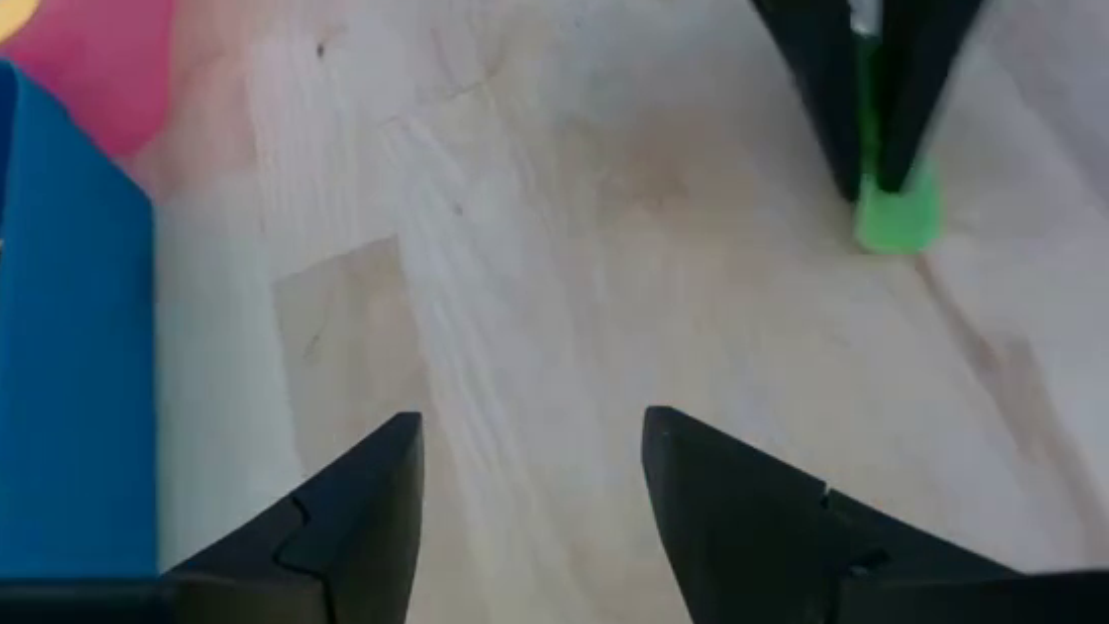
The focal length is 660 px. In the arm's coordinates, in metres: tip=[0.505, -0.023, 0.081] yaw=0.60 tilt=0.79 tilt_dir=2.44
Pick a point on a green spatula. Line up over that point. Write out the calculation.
Green spatula: at (899, 219)
Spot straight below the gripper: (580, 495)
Offset right in the picture ≈ 0.092 m
Offset up in the picture ≈ 0.068 m
Picture right, in the arm's axes = (cos(yaw), sin(yaw)) = (cos(0.60), sin(0.60)) = (0.825, 0.565)
Picture up, in the arm's axes = (-sin(yaw), cos(yaw)) = (-0.565, 0.825)
Move = offset right × picture right + offset up × picture up = 0.092 × (0.825, 0.565) + 0.068 × (-0.565, 0.825) = (0.037, 0.108) m
Goal = tip + move = (0.505, -0.023) + (0.037, 0.108) = (0.542, 0.085) m
Distance to move = √(0.037² + 0.108²) = 0.114 m
Already lined up (within 0.02 m)? 0.114 ≥ 0.02, so no
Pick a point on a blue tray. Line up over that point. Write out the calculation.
Blue tray: at (71, 392)
Spot straight below the gripper: (580, 495)
Offset right in the picture ≈ -0.134 m
Offset up in the picture ≈ 0.026 m
Picture right, in the arm's axes = (cos(yaw), sin(yaw)) = (cos(0.60), sin(0.60)) = (0.825, 0.565)
Picture up, in the arm's axes = (-sin(yaw), cos(yaw)) = (-0.565, 0.825)
Move = offset right × picture right + offset up × picture up = -0.134 × (0.825, 0.565) + 0.026 × (-0.565, 0.825) = (-0.125, -0.054) m
Goal = tip + move = (0.505, -0.023) + (-0.125, -0.054) = (0.380, -0.077) m
Distance to move = √((-0.125)² + (-0.054)²) = 0.136 m
Already lined up (within 0.02 m)? 0.136 ≥ 0.02, so no
